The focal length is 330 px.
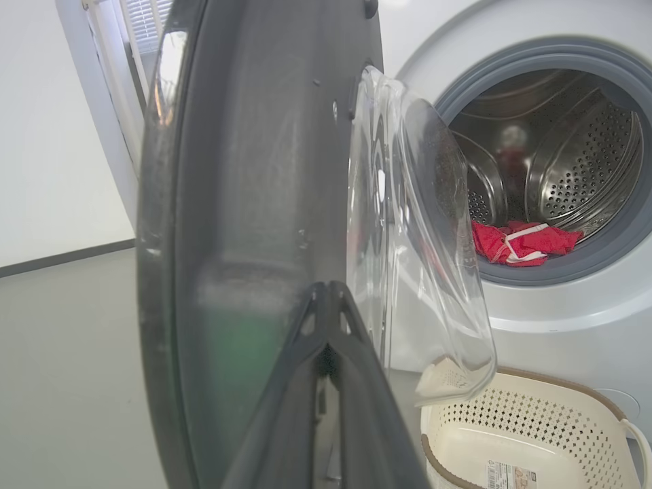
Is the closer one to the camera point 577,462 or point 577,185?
point 577,462

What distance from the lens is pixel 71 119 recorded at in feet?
4.339

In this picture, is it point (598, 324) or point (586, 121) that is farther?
point (586, 121)

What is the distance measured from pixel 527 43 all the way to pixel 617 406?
58.7cm

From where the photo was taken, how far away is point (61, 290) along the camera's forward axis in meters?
1.289

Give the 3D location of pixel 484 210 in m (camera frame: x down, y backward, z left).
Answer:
(-0.086, -0.837, -0.401)

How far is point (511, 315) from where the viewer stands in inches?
21.54

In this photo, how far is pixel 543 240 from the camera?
1.770ft

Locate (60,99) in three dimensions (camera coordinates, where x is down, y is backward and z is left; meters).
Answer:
(-0.571, -1.285, 1.043)

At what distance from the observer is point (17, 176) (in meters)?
1.337

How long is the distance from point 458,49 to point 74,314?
1349 millimetres

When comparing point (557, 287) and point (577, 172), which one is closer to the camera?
point (557, 287)

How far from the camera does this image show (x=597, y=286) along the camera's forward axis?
0.479 meters

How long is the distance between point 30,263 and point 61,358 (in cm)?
86.0

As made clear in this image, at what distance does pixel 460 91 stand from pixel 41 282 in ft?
5.582

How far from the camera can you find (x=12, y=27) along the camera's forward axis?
115.6 centimetres

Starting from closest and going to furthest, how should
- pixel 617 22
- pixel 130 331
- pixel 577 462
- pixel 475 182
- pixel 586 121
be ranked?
pixel 617 22, pixel 577 462, pixel 586 121, pixel 475 182, pixel 130 331

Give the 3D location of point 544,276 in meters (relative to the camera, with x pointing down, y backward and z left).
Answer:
(0.049, -0.502, -0.337)

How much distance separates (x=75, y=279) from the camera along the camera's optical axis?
1.366 meters

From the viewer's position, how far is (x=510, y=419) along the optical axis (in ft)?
1.936

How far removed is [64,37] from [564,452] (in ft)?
6.313

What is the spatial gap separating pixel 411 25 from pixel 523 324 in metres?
0.480

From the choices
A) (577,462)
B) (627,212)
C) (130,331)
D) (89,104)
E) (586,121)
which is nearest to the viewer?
(627,212)
